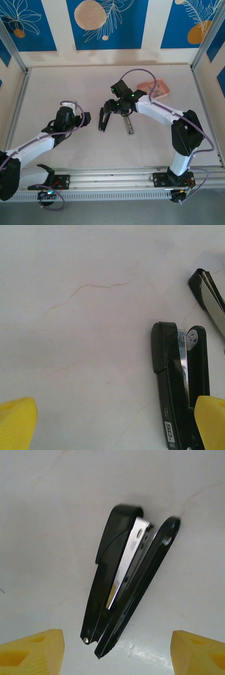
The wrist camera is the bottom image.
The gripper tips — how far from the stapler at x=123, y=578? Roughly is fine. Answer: Around 10 cm
